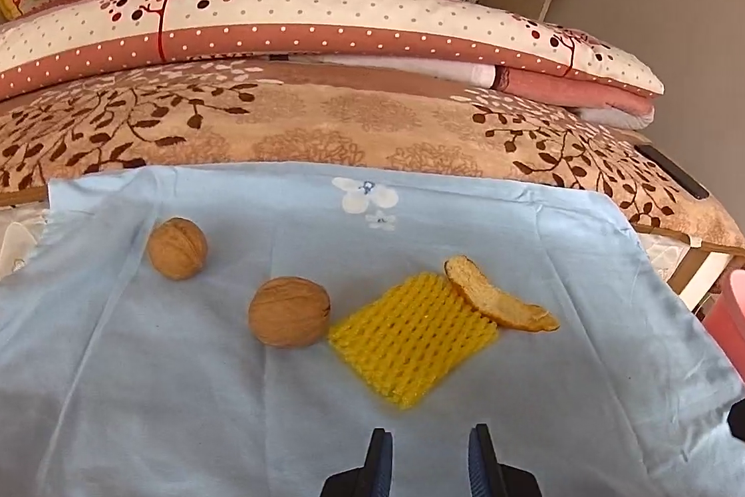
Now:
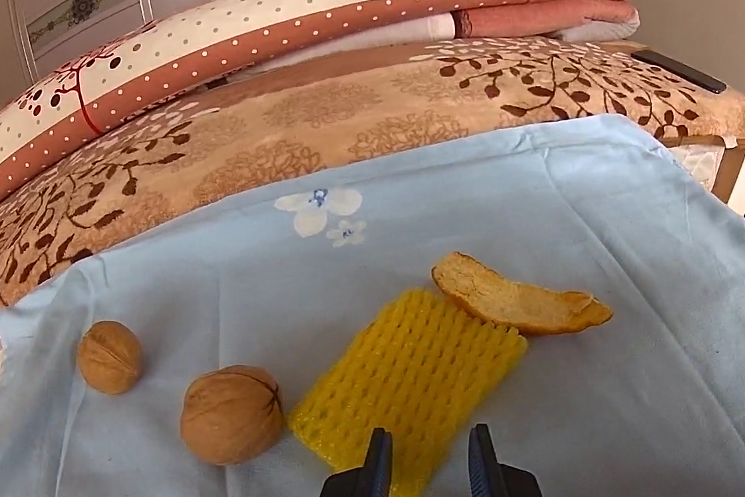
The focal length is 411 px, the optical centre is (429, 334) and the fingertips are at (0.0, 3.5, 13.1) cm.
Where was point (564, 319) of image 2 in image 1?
[525, 321]
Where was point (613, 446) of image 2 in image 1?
[543, 410]
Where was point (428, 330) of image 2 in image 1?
[436, 301]
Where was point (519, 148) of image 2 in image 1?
[520, 198]
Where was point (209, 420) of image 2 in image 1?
[284, 305]
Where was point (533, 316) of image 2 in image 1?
[504, 314]
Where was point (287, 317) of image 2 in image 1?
[329, 264]
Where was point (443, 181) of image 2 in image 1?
[458, 205]
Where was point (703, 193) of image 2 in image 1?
[651, 272]
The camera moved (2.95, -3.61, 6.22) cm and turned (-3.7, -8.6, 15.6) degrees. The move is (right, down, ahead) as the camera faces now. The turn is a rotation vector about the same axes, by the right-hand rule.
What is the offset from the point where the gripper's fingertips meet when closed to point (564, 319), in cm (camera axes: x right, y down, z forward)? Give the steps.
Same point in image 1: (525, 321)
Lens distortion: small
With the camera's turn undone = (525, 321) rotated by (3.7, 8.6, -15.6) degrees = (582, 258)
Shift in y = 258 - 319 = -61 px
Pixels from centre = 258 - 334 = -76 px
Depth = (focal length * move down - pixels from centre * move ahead) / shift = (411 * (-3.61) - (-76) * 6.22) / (-61) = (-1483.71 - (-472.72)) / (-61) = -1010.99 / (-61) = 16.6 cm
Right of the camera ~ 5.7 cm
Down from the camera ~ -0.6 cm
From the fingertips = (right, down, depth) - fingertips = (5.7, -0.6, 16.6) - (0.0, 3.5, 13.1) = (5.7, -4.1, 3.5) cm
Between the fingers? no
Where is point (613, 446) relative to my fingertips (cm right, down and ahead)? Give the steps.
Same point in image 1: (543, 410)
Lens distortion: too large to triangulate
Depth ~ 13.5 cm
Right of the camera ~ 6.7 cm
Down from the camera ~ 4.1 cm
From the fingertips = (right, down, depth) - fingertips = (6.7, 4.1, 13.5) - (0.0, 3.5, 13.1) = (6.7, 0.6, 0.4) cm
Between the fingers? no
